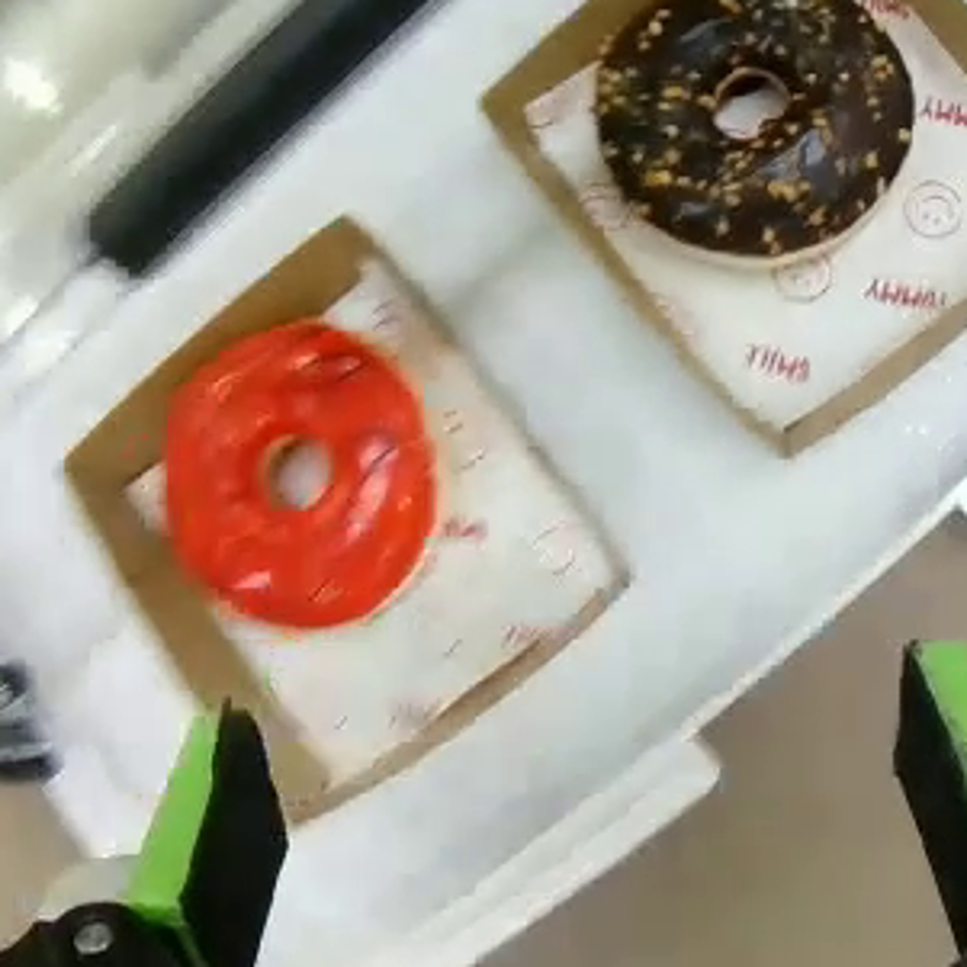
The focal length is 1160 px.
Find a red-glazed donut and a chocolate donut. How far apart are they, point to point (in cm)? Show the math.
Red-glazed donut: at (306, 570), depth ≈ 33.2 cm
Chocolate donut: at (785, 187), depth ≈ 30.7 cm
Difference across the image ≈ 17.2 cm
Depth difference = 33.2 − 30.7 = 2.5 cm
Total distance = √(difference across the image² + depth difference²) = √(17.2² + 2.5²) = 17.4 cm
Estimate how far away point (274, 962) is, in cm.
33.8
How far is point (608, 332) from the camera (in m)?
0.353
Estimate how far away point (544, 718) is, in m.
0.336
